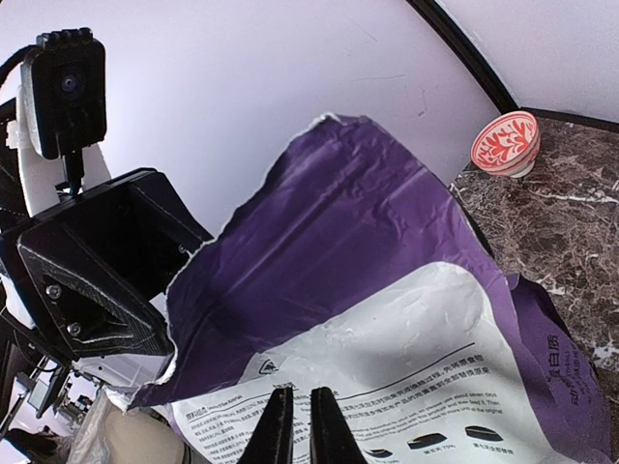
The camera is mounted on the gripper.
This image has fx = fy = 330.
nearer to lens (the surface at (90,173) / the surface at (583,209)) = surface at (90,173)
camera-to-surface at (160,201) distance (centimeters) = 14.1
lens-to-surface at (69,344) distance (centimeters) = 12.7
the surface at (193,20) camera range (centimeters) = 45.1
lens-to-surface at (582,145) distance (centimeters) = 32.5
